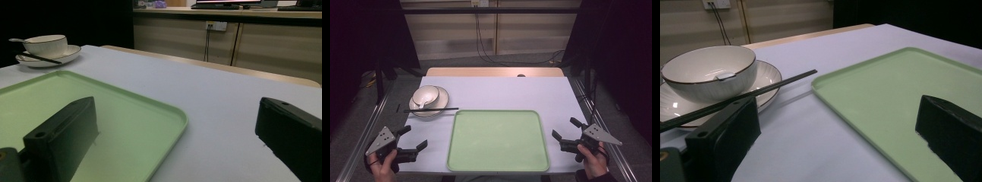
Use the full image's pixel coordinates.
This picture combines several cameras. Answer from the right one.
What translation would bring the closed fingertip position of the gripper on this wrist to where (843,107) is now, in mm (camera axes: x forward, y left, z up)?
(157, -27, -20)

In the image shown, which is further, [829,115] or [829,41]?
[829,41]

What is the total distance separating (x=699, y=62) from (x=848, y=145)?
260 millimetres

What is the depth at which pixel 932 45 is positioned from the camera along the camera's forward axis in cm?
54.3

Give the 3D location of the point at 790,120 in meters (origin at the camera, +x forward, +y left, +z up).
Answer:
(0.246, 0.046, -0.044)

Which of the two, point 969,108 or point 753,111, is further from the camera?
point 969,108

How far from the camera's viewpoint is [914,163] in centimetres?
19.8

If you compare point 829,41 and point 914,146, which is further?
point 829,41

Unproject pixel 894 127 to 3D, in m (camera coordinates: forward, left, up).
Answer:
(0.242, -0.108, -0.054)

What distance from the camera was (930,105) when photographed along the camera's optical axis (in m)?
0.078

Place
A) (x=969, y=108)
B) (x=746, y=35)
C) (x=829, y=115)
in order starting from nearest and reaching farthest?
(x=829, y=115)
(x=969, y=108)
(x=746, y=35)

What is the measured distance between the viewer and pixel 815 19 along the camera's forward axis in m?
1.841

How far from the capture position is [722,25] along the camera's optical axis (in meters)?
1.328

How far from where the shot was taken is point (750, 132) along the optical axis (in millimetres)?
82

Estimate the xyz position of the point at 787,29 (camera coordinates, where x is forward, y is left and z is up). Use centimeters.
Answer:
(169.4, 34.9, 63.9)

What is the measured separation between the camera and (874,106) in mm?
278

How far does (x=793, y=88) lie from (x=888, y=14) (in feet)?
3.621

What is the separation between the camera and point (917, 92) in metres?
0.317

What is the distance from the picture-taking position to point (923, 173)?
18.9 centimetres

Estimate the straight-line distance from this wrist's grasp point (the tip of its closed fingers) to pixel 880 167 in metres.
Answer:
0.130

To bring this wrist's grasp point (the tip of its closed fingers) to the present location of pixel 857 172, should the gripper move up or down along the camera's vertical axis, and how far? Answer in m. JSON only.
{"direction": "down", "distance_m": 0.086}

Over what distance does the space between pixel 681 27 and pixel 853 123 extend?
1502mm

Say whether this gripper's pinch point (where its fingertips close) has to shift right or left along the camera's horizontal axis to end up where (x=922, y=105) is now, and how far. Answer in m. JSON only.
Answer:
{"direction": "right", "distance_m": 0.042}

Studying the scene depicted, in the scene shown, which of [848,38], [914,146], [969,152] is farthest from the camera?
[848,38]

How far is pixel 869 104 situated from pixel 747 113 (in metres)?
0.235

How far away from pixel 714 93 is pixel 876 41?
0.500 m

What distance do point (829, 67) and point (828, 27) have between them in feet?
5.798
